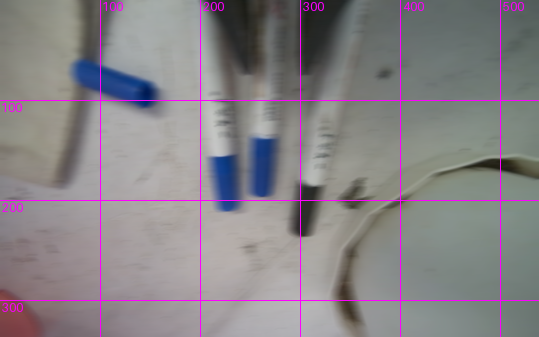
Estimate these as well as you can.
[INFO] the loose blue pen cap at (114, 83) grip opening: 13 mm
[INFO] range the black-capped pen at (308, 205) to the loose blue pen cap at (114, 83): 122 mm
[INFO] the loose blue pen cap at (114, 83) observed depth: 97 mm
